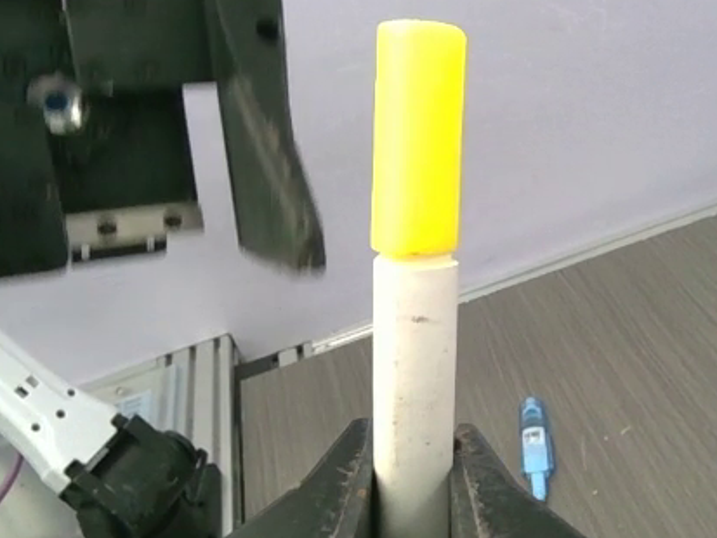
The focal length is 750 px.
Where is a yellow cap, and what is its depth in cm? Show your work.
Position in the image: (420, 47)
Endpoints: (414, 256), (422, 22)
Apparent size = √((422 - 414)² + (256 - 22)²) = 234 px
True size ≈ 3.0 cm
Distance from the camera = focal length × true size / apparent size = 750 × 3.0 / 234 = 9.6 cm
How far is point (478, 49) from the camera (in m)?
0.745
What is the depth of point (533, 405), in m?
0.660
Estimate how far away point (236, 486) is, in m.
0.694
